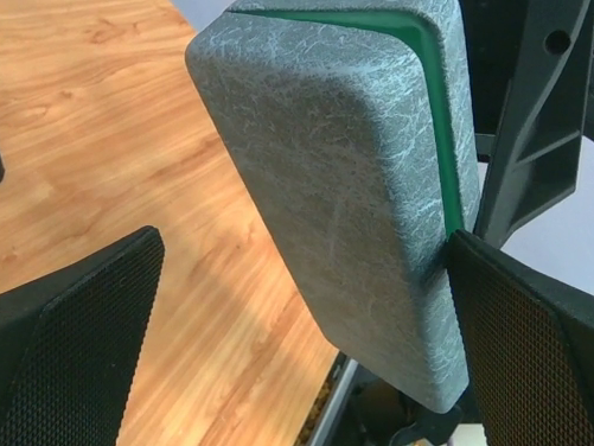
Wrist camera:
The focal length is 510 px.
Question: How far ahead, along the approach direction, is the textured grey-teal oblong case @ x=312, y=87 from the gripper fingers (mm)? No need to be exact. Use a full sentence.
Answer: Along the tool axis, the textured grey-teal oblong case sits beyond the tool tip by 8 mm.

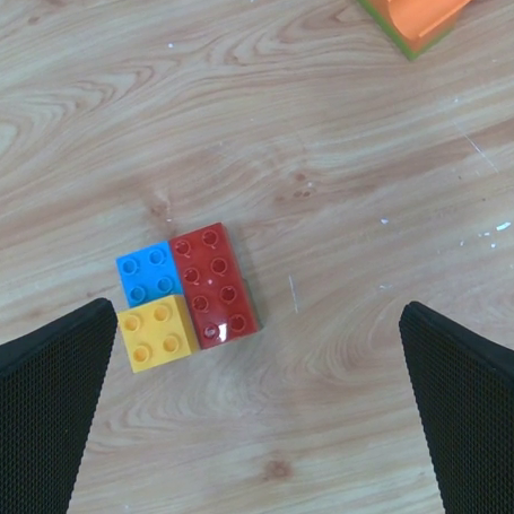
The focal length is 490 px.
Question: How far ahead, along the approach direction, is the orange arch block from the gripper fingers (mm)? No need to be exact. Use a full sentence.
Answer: Along the tool axis, the orange arch block sits beyond the tool tip by 218 mm.

